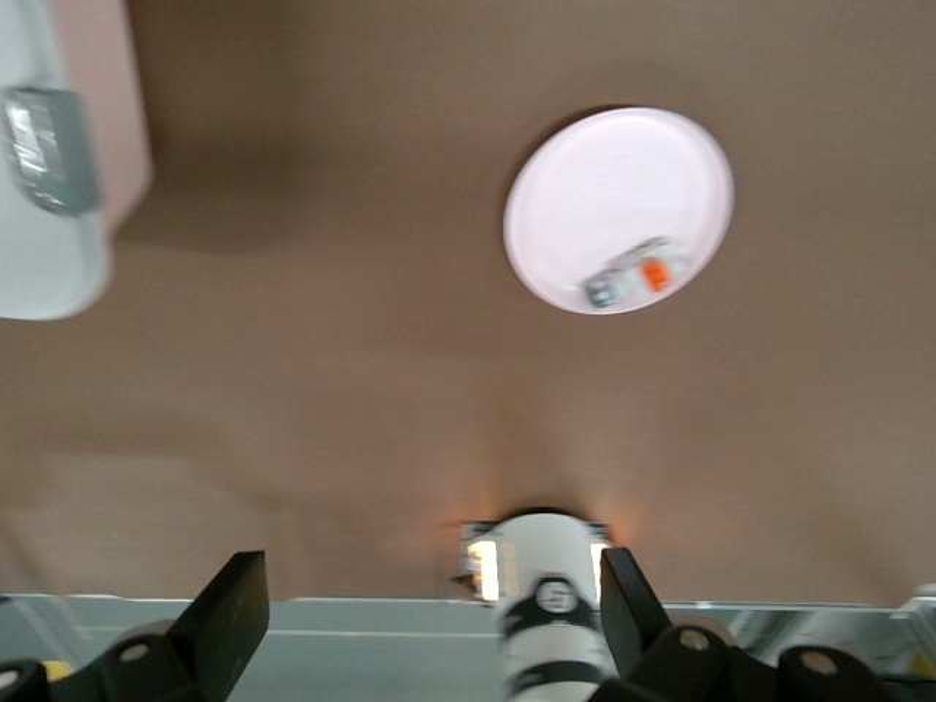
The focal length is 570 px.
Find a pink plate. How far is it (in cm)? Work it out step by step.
Pixel: (622, 183)
Endpoints: (505, 210), (731, 210)
Apparent span = 731 - 505 = 226 px
Real span: about 19.6 cm
Distance from the camera = focal length * real span / apparent span = 570 * 19.6 / 226 = 49.4 cm
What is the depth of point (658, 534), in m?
0.778
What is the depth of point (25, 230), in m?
0.313
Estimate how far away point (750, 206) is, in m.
0.488
